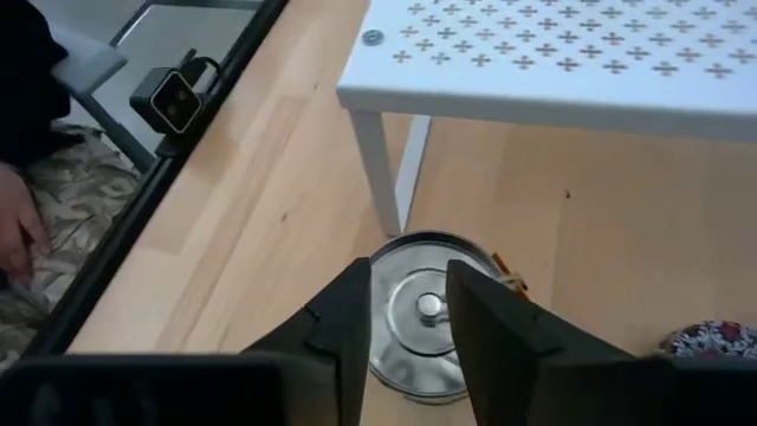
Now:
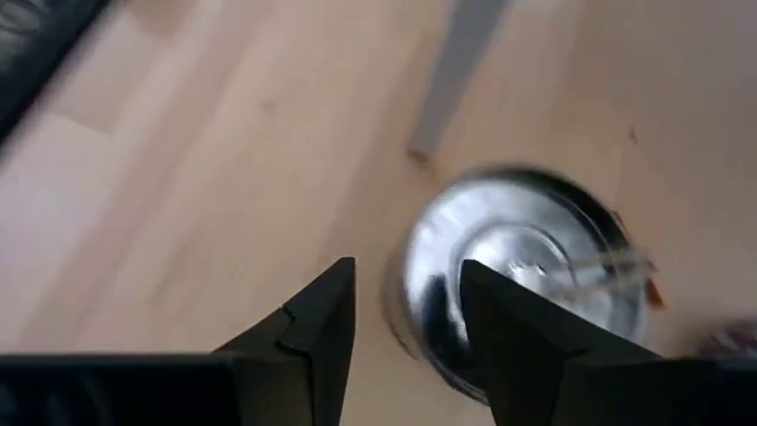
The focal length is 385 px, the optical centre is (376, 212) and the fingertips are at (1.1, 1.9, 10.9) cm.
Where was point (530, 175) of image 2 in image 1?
[434, 235]
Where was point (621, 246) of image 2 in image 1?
[504, 273]
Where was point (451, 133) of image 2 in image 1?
[417, 216]
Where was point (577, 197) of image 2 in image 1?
[465, 246]
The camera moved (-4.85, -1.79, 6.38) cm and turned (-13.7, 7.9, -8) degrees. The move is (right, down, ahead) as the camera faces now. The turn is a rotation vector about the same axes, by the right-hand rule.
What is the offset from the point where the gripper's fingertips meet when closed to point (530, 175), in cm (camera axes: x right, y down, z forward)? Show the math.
Same point in image 1: (434, 235)
Lens distortion: small
Corrected for the turn = (434, 235) rotated by (13.7, -7.9, 8) degrees = (383, 147)
Disparity in x = 383 - 530 = -147 px
Pixels from centre = 383 - 376 = 7 px
Depth = (focal length * move right - pixels from centre * move ahead) / disparity = (385 * (-4.85) - 7 * 6.38) / (-147) = (-1867.25 - 44.66) / (-147) = -1911.91 / (-147) = 13.0 cm
Right of the camera = (x - centre x) * depth / focal length = (530 - 376) * 13.0 / 385 = 5.2 cm
Down from the camera = (y - centre y) * depth / focal length = (175 - 212) * 13.0 / 385 = -1.2 cm
From the fingertips = (right, down, depth) - fingertips = (5.2, -1.2, 13.0) - (1.1, 1.9, 10.9) = (4.1, -3.1, 2.1) cm
If I closed now, would that point be between the fingertips? no
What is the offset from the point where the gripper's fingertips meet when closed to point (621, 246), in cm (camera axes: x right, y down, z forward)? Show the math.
Same point in image 1: (504, 273)
Lens distortion: small
Corrected for the turn = (504, 273) rotated by (13.7, -7.9, 8) degrees = (443, 193)
Disparity in x = 443 - 621 = -178 px
Pixels from centre = 443 - 376 = 67 px
Depth = (focal length * move right - pixels from centre * move ahead) / disparity = (385 * (-4.85) - 67 * 6.38) / (-178) = (-1867.25 - 427.46) / (-178) = -2294.71 / (-178) = 12.9 cm
Right of the camera = (x - centre x) * depth / focal length = (621 - 376) * 12.9 / 385 = 8.2 cm
Down from the camera = (y - centre y) * depth / focal length = (246 - 212) * 12.9 / 385 = 1.1 cm
From the fingertips = (right, down, depth) - fingertips = (8.2, 1.1, 12.9) - (1.1, 1.9, 10.9) = (7.1, -0.8, 2.0) cm
If I closed now, would that point be between the fingertips? no
